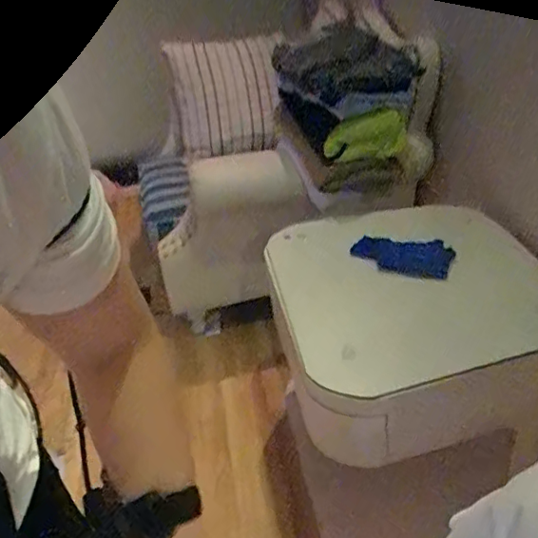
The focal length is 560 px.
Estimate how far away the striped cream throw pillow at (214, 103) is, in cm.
176.8
